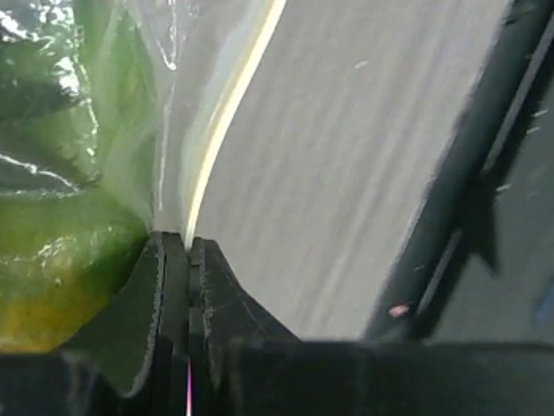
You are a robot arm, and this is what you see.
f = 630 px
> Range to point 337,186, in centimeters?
26.3 cm
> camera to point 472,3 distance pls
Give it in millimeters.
259 mm
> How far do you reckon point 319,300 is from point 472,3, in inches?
5.5 in
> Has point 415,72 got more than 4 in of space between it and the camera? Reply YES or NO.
YES
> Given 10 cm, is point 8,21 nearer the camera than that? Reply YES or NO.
NO
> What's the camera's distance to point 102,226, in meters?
0.158 m
